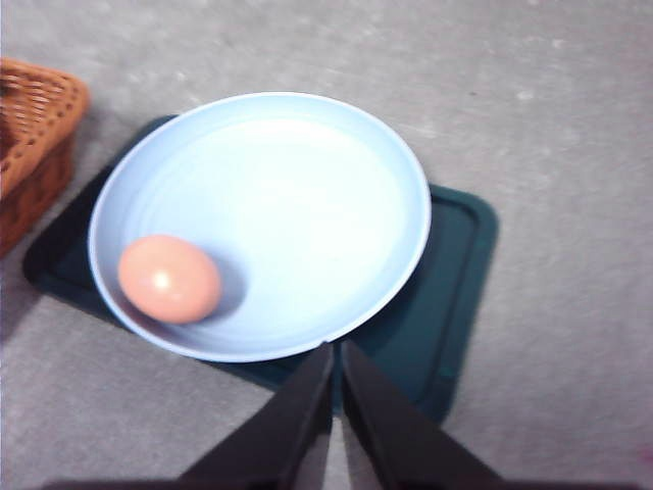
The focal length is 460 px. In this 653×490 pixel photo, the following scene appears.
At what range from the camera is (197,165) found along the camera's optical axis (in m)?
0.314

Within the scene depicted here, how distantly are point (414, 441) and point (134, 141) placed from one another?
1.070 ft

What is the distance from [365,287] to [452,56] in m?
0.249

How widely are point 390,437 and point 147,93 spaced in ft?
1.250

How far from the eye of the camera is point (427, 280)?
0.269m

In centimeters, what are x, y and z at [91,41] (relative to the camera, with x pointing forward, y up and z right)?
(42.9, 18.8, -22.6)

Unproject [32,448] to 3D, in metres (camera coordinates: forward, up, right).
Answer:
(0.224, -0.099, -0.147)

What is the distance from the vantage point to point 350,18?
43.8 centimetres

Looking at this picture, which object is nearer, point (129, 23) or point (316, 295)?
point (316, 295)

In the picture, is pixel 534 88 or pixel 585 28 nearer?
pixel 534 88

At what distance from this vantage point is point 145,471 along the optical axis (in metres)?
0.216

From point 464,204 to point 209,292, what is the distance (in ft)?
0.545

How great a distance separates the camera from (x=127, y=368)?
0.810 feet

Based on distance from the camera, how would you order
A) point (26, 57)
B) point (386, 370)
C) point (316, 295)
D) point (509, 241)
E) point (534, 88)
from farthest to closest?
point (26, 57) → point (534, 88) → point (509, 241) → point (316, 295) → point (386, 370)

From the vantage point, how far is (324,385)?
9.7cm

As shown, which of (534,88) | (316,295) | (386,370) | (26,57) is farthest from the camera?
(26,57)

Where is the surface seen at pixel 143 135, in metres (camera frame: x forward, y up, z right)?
(0.342, 0.080, -0.142)

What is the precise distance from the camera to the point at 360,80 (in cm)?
38.6

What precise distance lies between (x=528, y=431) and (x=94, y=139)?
1.140 feet

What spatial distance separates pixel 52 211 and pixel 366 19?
12.42 inches

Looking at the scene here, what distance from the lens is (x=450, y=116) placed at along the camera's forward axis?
0.356 m

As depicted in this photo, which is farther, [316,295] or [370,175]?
[370,175]

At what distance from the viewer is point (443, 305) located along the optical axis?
0.849ft
